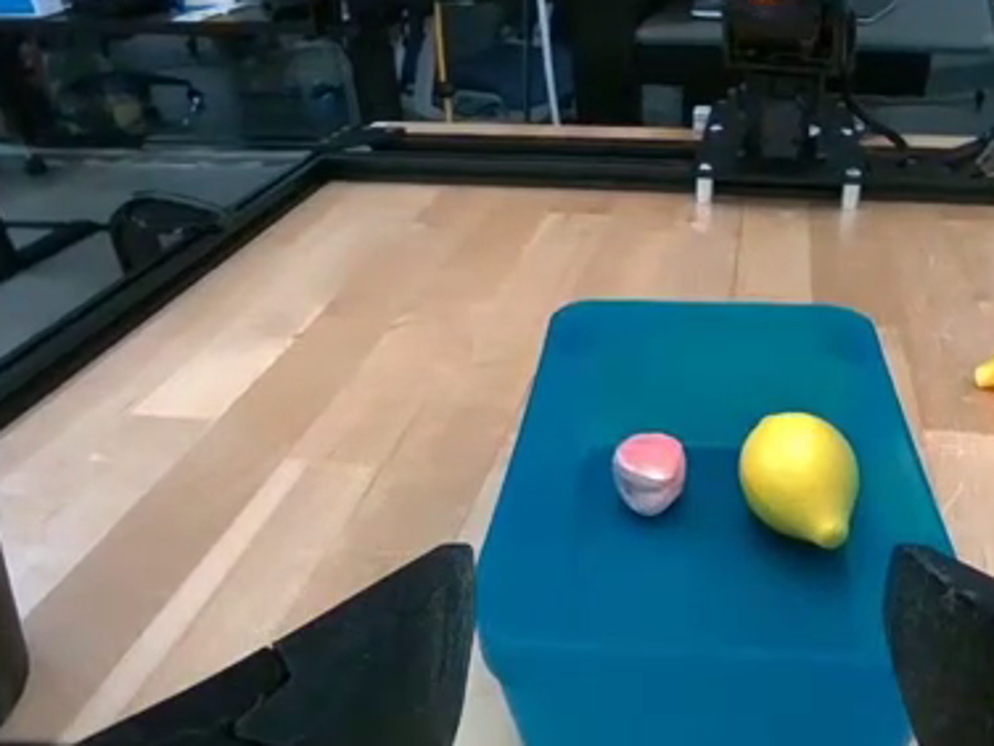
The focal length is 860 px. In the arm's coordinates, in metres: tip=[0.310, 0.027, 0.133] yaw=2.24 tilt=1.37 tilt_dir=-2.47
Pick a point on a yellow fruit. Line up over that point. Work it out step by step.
Yellow fruit: pixel (797, 453)
Where the gripper would land: below the picture
Error right in the picture ~ 0.056 m
Error up in the picture ~ 0.176 m
Picture right, in the arm's axes = (cos(yaw), sin(yaw)) = (cos(2.24), sin(2.24)) = (-0.620, 0.784)
Picture up, in the arm's axes = (-sin(yaw), cos(yaw)) = (-0.784, -0.620)
Move = error right * picture right + error up * picture up = 0.056 * (-0.620, 0.784) + 0.176 * (-0.784, -0.620) = (-0.173, -0.065) m
Target = tip + move = (0.310, 0.027) + (-0.173, -0.065) = (0.137, -0.038) m
Distance to move = sqrt((-0.173)**2 + (-0.065)**2) = 0.185 m
Lined up already (within 0.02 m)? 0.185 >= 0.02, so no
